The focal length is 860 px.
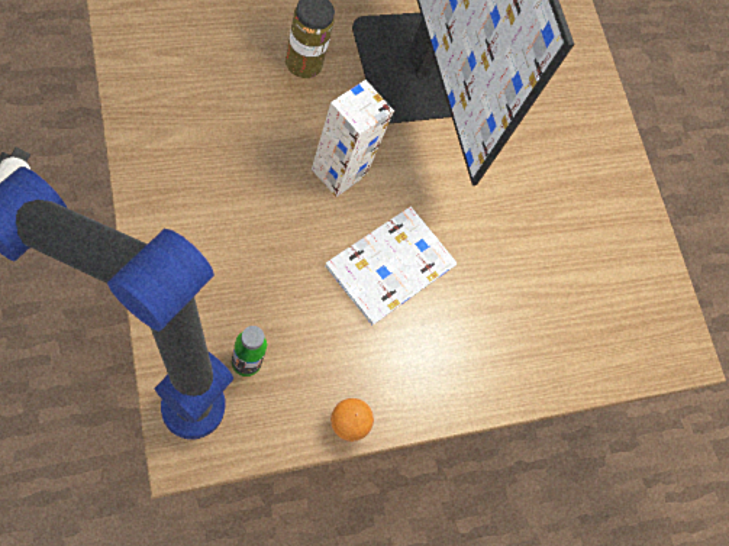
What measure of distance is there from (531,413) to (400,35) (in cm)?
70.8

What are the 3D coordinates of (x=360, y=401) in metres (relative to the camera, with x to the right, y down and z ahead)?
(-0.006, 0.187, 1.251)

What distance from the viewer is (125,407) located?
6.464ft

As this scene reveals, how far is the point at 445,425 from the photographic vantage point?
131.4 cm

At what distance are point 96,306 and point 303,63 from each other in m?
0.905

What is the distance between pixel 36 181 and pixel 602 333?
3.031ft

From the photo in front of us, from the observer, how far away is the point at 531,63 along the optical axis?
1.082 metres

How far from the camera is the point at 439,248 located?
1405mm

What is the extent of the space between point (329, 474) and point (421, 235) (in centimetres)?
81.4

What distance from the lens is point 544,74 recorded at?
3.461 feet

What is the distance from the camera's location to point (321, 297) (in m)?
1.349

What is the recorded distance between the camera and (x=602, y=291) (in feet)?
4.754

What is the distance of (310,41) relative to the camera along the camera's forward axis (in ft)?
4.533

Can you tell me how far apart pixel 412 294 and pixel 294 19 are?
18.68 inches

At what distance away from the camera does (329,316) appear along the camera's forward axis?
4.398 feet

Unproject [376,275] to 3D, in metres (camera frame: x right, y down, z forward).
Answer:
(0.019, 0.005, 1.366)

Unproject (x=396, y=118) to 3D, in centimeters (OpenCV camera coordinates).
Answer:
(5.6, -26.8, 148.2)
